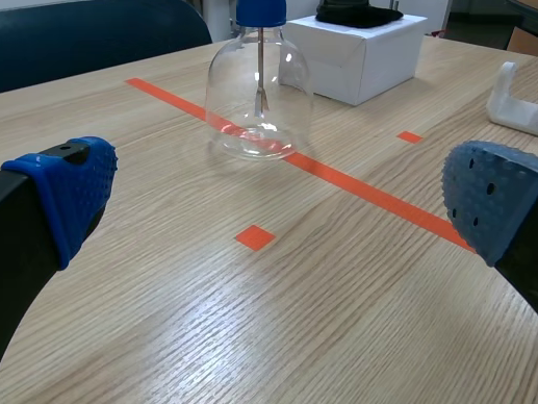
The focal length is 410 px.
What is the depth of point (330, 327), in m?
0.208
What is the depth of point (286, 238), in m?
0.267
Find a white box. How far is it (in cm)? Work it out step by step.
Location: (355, 65)
Edge pixels: (354, 28), (354, 104)
Span in pixels = 104 - 28 = 76 px
Physical span: about 8.1 cm
Depth = focal length * physical span / span in pixels = 410 * 8.1 / 76 = 43.7 cm
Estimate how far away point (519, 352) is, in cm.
19.7
